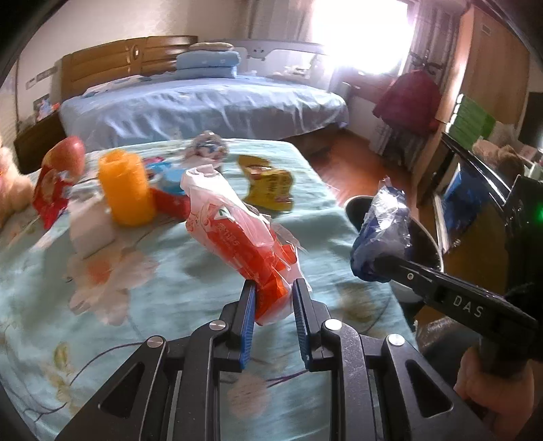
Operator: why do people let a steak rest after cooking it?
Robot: resting lets the juices settle so less runs out when you cut it.
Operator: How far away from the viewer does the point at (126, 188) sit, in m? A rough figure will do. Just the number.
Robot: 0.16
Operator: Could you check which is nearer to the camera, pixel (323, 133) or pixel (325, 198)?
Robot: pixel (325, 198)
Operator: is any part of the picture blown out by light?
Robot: yes, the window at the top right is so bright it's washed out.
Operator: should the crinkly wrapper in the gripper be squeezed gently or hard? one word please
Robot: gently
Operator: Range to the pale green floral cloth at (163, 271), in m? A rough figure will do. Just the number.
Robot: 0.16
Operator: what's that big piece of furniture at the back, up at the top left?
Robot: it's a bed with a wooden headboard.
